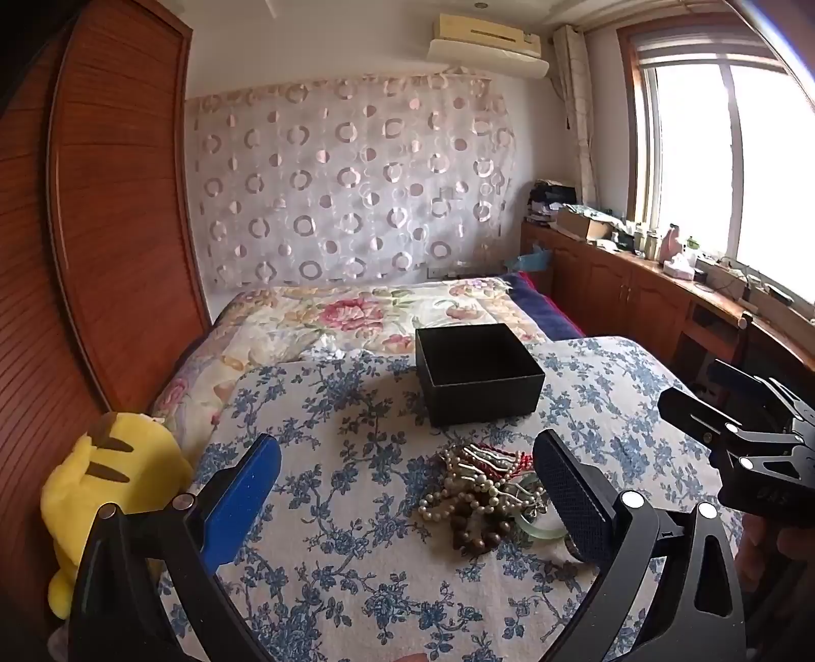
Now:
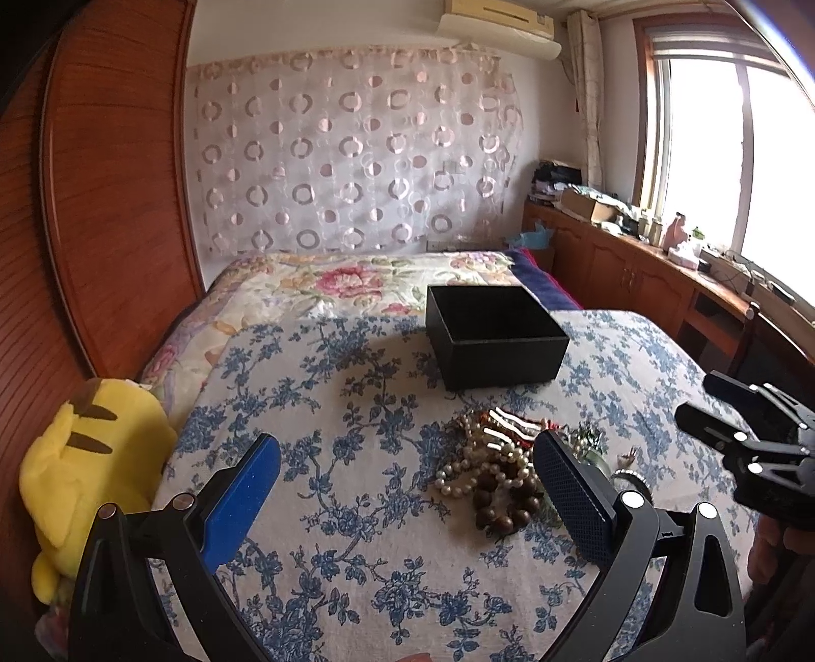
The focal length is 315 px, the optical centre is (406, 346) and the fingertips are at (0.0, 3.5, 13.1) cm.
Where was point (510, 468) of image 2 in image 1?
[483, 496]
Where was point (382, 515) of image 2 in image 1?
[372, 536]
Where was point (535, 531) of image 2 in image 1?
[506, 551]
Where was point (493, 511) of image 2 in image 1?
[468, 534]
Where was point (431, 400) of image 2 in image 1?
[418, 436]
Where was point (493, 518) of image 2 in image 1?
[467, 540]
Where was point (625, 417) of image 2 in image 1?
[602, 444]
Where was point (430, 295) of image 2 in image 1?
[417, 338]
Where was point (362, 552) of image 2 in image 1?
[355, 568]
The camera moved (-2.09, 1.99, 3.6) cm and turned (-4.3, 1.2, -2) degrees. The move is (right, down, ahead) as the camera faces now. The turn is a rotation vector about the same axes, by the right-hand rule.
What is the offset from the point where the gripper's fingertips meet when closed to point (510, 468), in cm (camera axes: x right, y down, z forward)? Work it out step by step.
Match in image 1: (483, 496)
Lens distortion: large, but it has little effect on this depth
With the camera's turn undone = (483, 496) rotated by (4.3, -1.2, 2) degrees = (469, 470)
Shift in x = 469 - 510 = -41 px
Pixels from centre = 469 - 406 = 63 px
Depth = (focal length · move right - pixels from centre · move ahead) / shift = (315 · (-2.09) - 63 · 3.6) / (-41) = (-658.35 - 226.8) / (-41) = -885.15 / (-41) = 21.6 cm
Right of the camera ≈ 7.8 cm
Down from the camera ≈ 9.2 cm
Offset = (right, down, depth) - fingertips = (7.8, 9.2, 21.6) - (0.0, 3.5, 13.1) = (7.8, 5.7, 8.5) cm
Between the fingers? no
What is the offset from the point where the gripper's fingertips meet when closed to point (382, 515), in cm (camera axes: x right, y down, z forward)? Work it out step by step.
Match in image 1: (372, 536)
Lens distortion: too large to triangulate
Depth ≈ 19.5 cm
Right of the camera ≈ -1.7 cm
Down from the camera ≈ 11.7 cm
Offset = (right, down, depth) - fingertips = (-1.7, 11.7, 19.5) - (0.0, 3.5, 13.1) = (-1.7, 8.2, 6.4) cm
Between the fingers? no
